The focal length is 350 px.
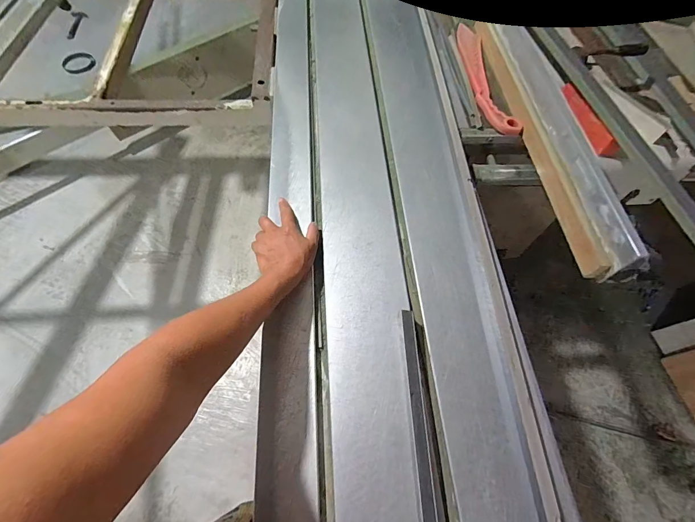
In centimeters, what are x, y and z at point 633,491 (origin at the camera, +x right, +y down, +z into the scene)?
(94.3, 75.9, 114.2)

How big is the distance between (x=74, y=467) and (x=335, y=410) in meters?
0.308

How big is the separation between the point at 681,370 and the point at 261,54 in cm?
170.1

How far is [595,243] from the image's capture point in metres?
0.542

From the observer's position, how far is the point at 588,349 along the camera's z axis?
4.257 ft

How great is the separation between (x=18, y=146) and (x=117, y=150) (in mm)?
333

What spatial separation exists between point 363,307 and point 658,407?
134.7cm

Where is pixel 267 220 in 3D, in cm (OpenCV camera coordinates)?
(-13.0, -6.5, 56.1)

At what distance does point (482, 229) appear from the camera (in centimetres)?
56.9

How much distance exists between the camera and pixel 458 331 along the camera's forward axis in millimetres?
507

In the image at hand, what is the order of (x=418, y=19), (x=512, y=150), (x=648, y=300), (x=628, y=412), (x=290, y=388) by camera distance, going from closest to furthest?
1. (x=290, y=388)
2. (x=512, y=150)
3. (x=418, y=19)
4. (x=628, y=412)
5. (x=648, y=300)

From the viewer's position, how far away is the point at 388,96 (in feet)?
2.403

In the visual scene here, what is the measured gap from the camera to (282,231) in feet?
1.762

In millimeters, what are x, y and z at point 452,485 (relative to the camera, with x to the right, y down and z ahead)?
(126, 271, 417)

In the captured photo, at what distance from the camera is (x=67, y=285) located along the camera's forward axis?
1328mm

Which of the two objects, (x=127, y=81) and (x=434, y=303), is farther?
(x=127, y=81)

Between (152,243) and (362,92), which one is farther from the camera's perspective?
(152,243)

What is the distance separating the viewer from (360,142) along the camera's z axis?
2.223 ft

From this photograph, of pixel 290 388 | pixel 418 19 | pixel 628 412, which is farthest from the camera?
pixel 628 412

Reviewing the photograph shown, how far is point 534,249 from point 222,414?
1.351 meters

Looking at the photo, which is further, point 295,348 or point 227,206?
point 227,206

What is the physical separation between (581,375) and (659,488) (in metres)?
0.378

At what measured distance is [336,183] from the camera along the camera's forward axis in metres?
0.627
